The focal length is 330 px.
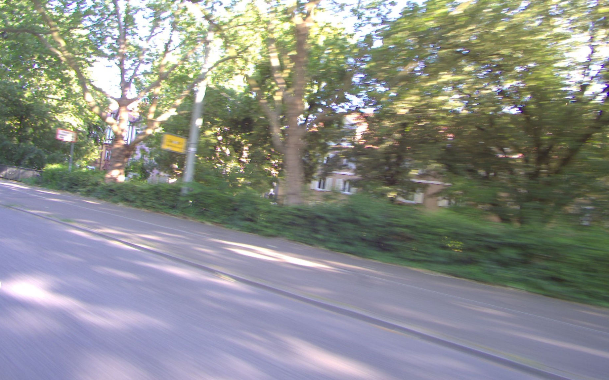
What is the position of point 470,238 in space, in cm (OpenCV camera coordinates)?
(403, 113, 786)

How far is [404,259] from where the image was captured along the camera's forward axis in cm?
861

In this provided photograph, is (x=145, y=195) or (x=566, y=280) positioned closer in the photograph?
(x=566, y=280)

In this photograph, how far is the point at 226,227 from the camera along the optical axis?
11.8 meters

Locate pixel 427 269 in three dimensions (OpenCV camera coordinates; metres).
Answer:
(3.15, 1.95, 8.25)

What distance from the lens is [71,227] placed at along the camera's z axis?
8.99 metres

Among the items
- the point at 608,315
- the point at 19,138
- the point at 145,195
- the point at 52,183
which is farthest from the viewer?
the point at 19,138

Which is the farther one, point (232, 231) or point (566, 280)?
point (232, 231)

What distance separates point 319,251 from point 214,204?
504 cm

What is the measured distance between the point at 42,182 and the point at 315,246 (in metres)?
20.6

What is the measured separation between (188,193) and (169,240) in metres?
4.95

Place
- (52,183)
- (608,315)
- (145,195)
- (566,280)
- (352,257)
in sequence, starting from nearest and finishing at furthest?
(608,315)
(566,280)
(352,257)
(145,195)
(52,183)

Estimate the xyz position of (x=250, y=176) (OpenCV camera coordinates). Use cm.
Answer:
(-208, -50, 1252)

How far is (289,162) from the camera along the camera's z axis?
11114 mm

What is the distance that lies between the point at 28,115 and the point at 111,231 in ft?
80.5

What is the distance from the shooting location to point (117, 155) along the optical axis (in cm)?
1732

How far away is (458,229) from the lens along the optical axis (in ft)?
25.9

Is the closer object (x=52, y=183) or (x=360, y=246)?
(x=360, y=246)

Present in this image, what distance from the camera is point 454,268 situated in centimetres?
809

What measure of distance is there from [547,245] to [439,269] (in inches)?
91.9

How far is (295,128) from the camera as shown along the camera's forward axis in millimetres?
11055

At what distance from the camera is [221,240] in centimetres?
933

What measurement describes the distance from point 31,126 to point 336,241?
3193cm
